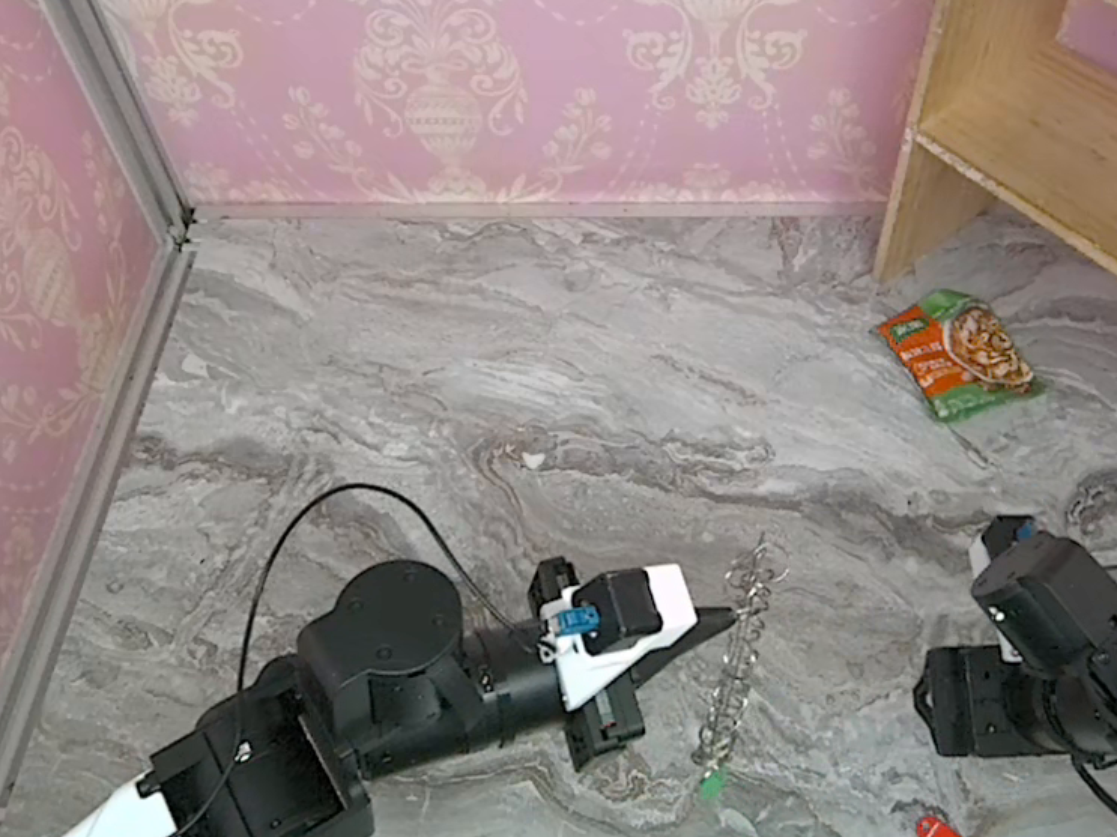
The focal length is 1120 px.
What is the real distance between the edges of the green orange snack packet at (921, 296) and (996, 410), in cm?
14.4
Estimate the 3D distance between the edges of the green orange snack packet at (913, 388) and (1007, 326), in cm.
12.4
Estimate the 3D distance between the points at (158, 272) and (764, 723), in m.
0.833
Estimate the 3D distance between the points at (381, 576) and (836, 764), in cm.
49.0
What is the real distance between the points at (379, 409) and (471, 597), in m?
0.595
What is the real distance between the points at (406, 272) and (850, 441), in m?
0.495
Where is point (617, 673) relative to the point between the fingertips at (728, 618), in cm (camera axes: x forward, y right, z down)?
-9.3, -5.9, 0.2
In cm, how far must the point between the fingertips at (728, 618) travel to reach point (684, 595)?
11.2
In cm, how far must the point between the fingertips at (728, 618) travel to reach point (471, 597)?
17.8
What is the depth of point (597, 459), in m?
1.034
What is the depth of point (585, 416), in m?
1.063
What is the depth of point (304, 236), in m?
1.217
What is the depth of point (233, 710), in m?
0.526
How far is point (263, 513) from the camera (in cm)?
99.7
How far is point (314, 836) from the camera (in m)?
0.499
